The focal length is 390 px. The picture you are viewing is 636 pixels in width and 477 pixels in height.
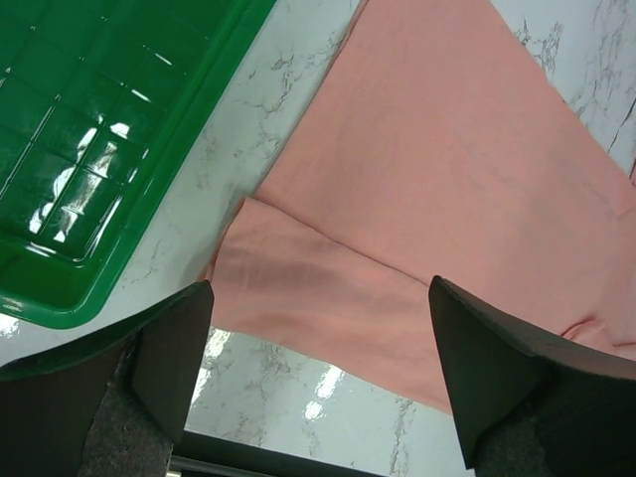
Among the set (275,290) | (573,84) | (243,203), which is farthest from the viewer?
(573,84)

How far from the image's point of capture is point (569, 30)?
1.260ft

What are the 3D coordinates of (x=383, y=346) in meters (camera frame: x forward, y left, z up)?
(0.364, -0.056, -0.099)

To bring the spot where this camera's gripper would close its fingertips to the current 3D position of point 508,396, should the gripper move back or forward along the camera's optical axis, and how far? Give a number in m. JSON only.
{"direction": "back", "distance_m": 0.063}

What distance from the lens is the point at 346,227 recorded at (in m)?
0.32

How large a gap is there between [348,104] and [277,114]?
0.191ft

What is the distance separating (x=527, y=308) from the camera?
0.44 metres

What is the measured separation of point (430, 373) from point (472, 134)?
0.24 metres

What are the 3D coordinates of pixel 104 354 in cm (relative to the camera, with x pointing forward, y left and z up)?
(7.9, 4.5, -2.3)

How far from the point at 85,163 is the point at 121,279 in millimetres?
78

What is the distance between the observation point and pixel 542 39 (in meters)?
0.37

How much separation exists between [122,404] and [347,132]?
26.2 cm

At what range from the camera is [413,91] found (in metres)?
0.32

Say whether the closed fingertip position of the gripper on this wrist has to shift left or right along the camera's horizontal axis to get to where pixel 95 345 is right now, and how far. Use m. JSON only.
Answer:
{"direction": "left", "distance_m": 0.048}

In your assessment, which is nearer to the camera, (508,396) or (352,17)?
(508,396)

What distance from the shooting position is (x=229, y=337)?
300 millimetres

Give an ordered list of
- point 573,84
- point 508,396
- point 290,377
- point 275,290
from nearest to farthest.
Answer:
1. point 508,396
2. point 275,290
3. point 290,377
4. point 573,84

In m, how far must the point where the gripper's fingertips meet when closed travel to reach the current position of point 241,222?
0.15

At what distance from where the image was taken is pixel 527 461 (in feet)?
0.26

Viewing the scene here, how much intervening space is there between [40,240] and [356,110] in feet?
0.77

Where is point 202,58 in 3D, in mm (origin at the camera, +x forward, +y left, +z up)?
(251, 79, 118)

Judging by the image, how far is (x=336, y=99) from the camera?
29.8 centimetres

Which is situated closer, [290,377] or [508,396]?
[508,396]

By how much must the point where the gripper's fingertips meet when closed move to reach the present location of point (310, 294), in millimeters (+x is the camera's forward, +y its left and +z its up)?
(172, 9, -26)

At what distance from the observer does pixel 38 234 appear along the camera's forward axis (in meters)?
0.24

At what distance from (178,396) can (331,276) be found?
22.0 cm

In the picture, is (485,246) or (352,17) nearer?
(352,17)
